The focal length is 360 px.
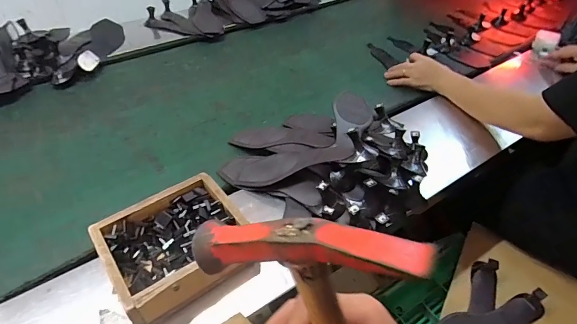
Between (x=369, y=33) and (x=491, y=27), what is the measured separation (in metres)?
0.380

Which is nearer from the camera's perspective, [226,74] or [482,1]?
[226,74]

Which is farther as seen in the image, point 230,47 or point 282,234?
point 230,47

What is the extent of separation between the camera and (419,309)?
2.322 feet

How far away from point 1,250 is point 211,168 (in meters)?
0.343

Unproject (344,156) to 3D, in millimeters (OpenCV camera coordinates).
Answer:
(87, -9, 570)

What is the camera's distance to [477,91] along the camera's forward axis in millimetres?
731

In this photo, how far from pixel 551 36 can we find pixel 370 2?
21.28 inches

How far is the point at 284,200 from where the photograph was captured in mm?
598

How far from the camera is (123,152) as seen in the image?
69.9 cm

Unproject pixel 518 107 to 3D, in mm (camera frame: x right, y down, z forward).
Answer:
(412, -97, 651)

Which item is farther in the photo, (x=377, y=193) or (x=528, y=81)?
(x=528, y=81)

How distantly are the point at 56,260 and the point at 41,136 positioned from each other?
12.48 inches

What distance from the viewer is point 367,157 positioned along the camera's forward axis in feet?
1.818

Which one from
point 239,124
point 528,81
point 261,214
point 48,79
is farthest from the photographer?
point 528,81

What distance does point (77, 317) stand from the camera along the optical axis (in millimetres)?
461

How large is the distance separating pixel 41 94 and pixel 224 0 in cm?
59.6

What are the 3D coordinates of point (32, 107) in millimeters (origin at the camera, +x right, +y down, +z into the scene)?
(-567, -121, 806)

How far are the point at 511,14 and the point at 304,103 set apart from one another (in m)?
0.883

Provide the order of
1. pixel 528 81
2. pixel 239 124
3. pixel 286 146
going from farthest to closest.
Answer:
pixel 528 81 → pixel 239 124 → pixel 286 146

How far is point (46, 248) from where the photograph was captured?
1.844 ft

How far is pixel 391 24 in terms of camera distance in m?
1.196

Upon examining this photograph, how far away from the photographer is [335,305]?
0.756ft
